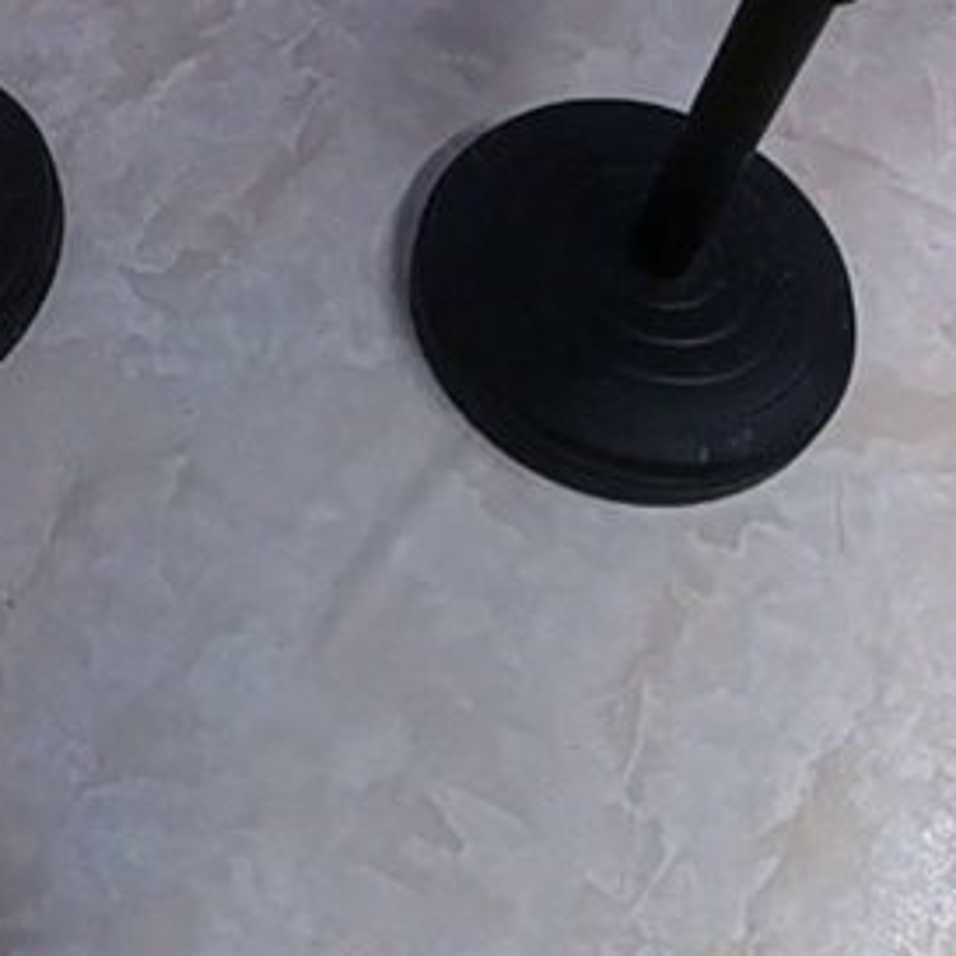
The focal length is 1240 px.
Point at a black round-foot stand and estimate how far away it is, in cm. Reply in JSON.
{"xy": [632, 386], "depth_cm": 27.7}
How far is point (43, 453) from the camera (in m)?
0.264
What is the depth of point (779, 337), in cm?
28.8
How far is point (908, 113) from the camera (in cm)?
34.7
